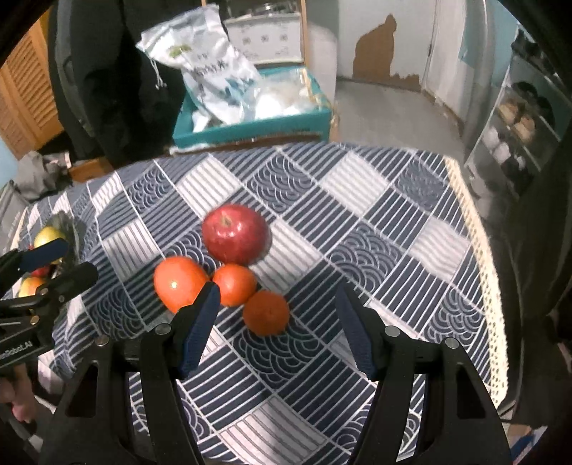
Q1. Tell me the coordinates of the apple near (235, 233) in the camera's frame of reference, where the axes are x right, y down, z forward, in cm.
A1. (-4.0, 0.2, 21.3)

